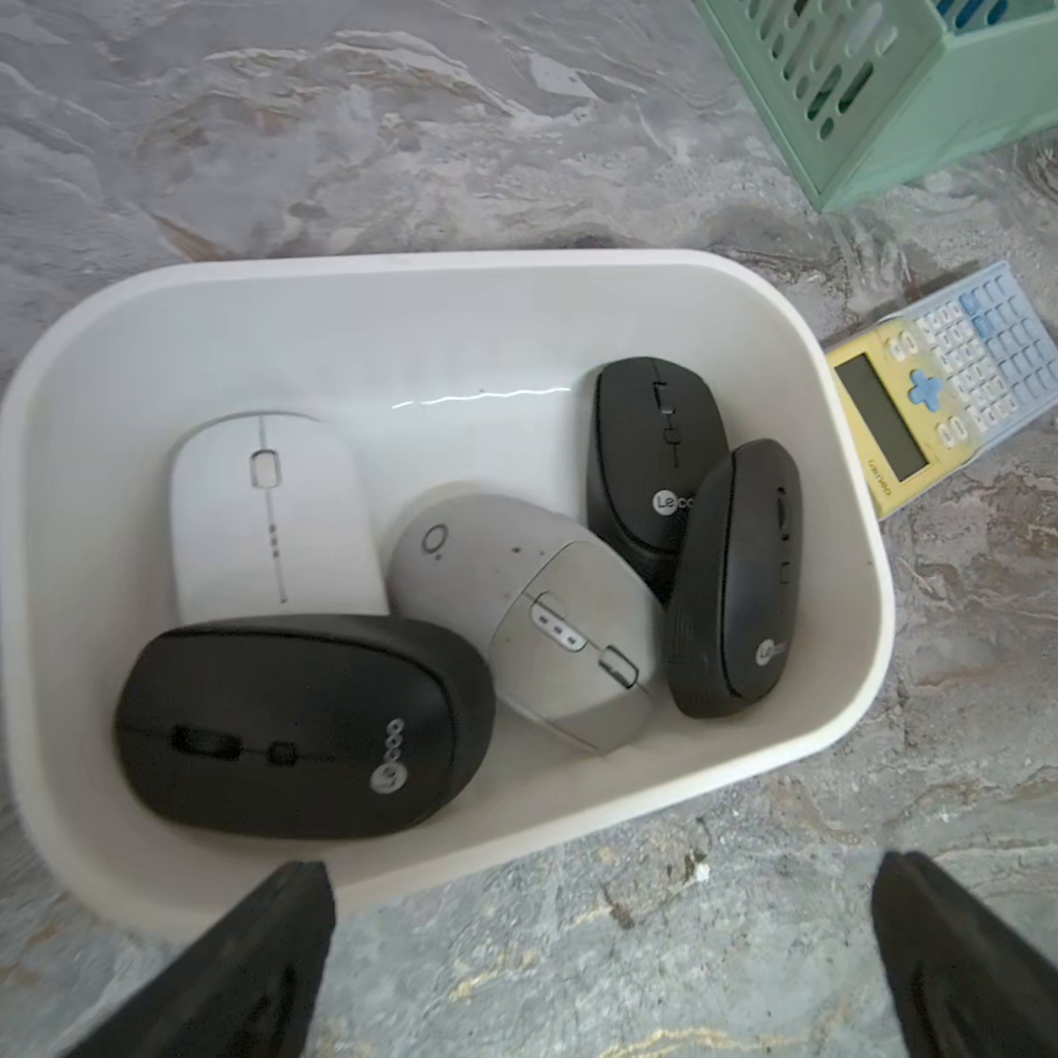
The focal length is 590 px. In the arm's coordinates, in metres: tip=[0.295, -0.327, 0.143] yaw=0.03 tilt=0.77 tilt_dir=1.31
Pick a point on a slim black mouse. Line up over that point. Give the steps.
Slim black mouse: at (651, 449)
Going straight down, the gripper lands at: (536, 812)
Gap right in the image ~ 0.047 m
Gap up in the image ~ 0.116 m
Image right, in the arm's axes = (cos(yaw), sin(yaw)) = (cos(0.03), sin(0.03)) = (1.000, 0.030)
Image up, in the arm's axes = (-sin(yaw), cos(yaw)) = (-0.030, 1.000)
Move = gap right * image right + gap up * image up = 0.047 * (1.000, 0.030) + 0.116 * (-0.030, 1.000) = (0.044, 0.117) m
New position = tip + move = (0.295, -0.327) + (0.044, 0.117) = (0.339, -0.210) m
Distance to move = sqrt(0.044**2 + 0.117**2) = 0.125 m
Lined up before the move (within 0.02 m)? 0.125 >= 0.02, so no
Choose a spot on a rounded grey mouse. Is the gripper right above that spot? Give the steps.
Rounded grey mouse: at (532, 614)
Going straight down, the gripper lands at: (536, 812)
Gap right in the image ~ 0.002 m
Gap up in the image ~ 0.052 m
Image right, in the arm's axes = (cos(yaw), sin(yaw)) = (cos(0.03), sin(0.03)) = (1.000, 0.030)
Image up, in the arm's axes = (-sin(yaw), cos(yaw)) = (-0.030, 1.000)
Move = gap right * image right + gap up * image up = 0.002 * (1.000, 0.030) + 0.052 * (-0.030, 1.000) = (0.000, 0.052) m
New position = tip + move = (0.295, -0.327) + (0.000, 0.052) = (0.295, -0.275) m
Distance to move = sqrt(0.000**2 + 0.052**2) = 0.052 m
Lined up (within 0.02 m)? 0.052 >= 0.02, so no
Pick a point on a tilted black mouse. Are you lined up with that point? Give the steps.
Tilted black mouse: at (733, 578)
Going straight down, the gripper lands at: (536, 812)
Gap right in the image ~ 0.063 m
Gap up in the image ~ 0.062 m
Image right, in the arm's axes = (cos(yaw), sin(yaw)) = (cos(0.03), sin(0.03)) = (1.000, 0.030)
Image up, in the arm's axes = (-sin(yaw), cos(yaw)) = (-0.030, 1.000)
Move = gap right * image right + gap up * image up = 0.063 * (1.000, 0.030) + 0.062 * (-0.030, 1.000) = (0.061, 0.064) m
New position = tip + move = (0.295, -0.327) + (0.061, 0.064) = (0.356, -0.263) m
Distance to move = sqrt(0.061**2 + 0.064**2) = 0.088 m
Lined up (within 0.02 m)? 0.088 >= 0.02, so no
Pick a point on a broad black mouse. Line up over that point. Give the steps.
Broad black mouse: at (302, 728)
Going straight down, the gripper lands at: (536, 812)
Gap right in the image ~ -0.059 m
Gap up in the image ~ 0.020 m
Image right, in the arm's axes = (cos(yaw), sin(yaw)) = (cos(0.03), sin(0.03)) = (1.000, 0.030)
Image up, in the arm's axes = (-sin(yaw), cos(yaw)) = (-0.030, 1.000)
Move = gap right * image right + gap up * image up = -0.059 * (1.000, 0.030) + 0.020 * (-0.030, 1.000) = (-0.060, 0.018) m
New position = tip + move = (0.295, -0.327) + (-0.060, 0.018) = (0.235, -0.309) m
Distance to move = sqrt((-0.060)**2 + 0.018**2) = 0.063 m
Lined up before the move (within 0.02 m)? 0.063 >= 0.02, so no
